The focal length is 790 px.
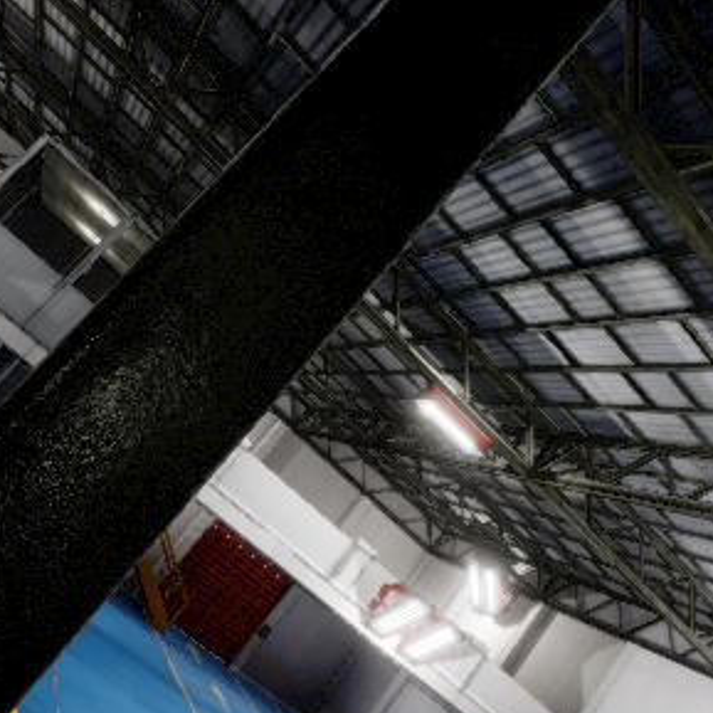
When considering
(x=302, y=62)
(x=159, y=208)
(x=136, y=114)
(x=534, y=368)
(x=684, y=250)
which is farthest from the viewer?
(x=159, y=208)

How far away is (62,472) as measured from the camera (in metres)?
1.68

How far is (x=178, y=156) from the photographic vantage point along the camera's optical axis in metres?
17.6

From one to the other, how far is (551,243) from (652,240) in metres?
1.71

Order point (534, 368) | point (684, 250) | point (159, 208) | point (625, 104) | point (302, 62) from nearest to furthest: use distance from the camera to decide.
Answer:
point (625, 104) < point (684, 250) < point (302, 62) < point (534, 368) < point (159, 208)

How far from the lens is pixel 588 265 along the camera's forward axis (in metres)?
10.3

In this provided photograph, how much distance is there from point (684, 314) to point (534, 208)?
2288 millimetres

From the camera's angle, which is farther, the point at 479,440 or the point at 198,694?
the point at 198,694

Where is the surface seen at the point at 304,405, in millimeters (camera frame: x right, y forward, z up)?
(-1877, 29283, -1958)

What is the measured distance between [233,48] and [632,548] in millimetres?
13540

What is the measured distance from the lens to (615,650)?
2058 centimetres

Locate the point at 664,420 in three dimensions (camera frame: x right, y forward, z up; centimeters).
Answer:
(484, 1216, -105)

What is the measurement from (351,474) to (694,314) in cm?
2153

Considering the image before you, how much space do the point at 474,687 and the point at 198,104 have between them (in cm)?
1396

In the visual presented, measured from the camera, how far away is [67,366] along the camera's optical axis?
1.70m

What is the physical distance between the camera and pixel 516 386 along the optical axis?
14942 mm

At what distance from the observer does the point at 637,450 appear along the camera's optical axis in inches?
521

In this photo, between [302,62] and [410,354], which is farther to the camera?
[410,354]

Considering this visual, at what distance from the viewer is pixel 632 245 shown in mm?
9413

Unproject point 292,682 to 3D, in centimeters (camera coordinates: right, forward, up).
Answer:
(-239, 2883, -1236)

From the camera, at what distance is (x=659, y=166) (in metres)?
6.60

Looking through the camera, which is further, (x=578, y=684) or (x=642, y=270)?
(x=578, y=684)

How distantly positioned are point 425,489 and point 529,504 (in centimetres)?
324
